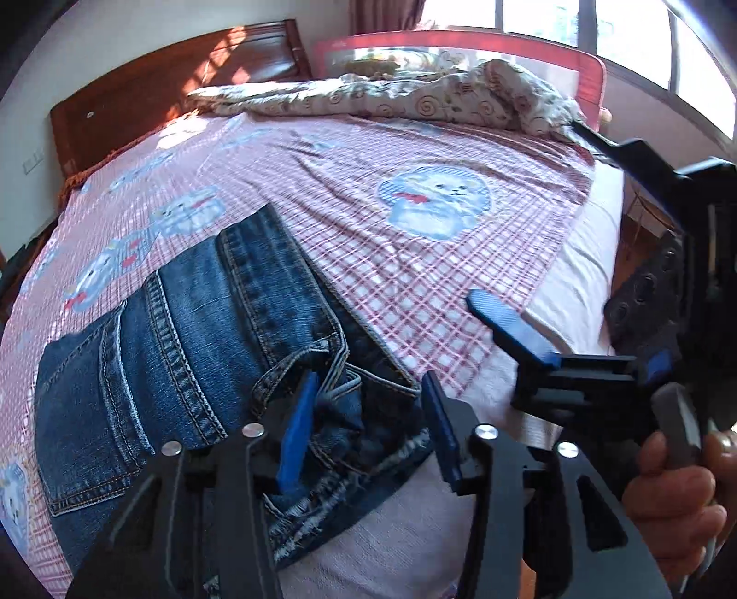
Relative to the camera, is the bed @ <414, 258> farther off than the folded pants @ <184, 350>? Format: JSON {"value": true}
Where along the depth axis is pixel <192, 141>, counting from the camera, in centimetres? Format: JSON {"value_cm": 69.7}
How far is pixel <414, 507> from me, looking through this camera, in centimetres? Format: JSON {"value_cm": 11.8}
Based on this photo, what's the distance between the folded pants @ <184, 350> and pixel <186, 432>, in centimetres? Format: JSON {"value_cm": 4.6}
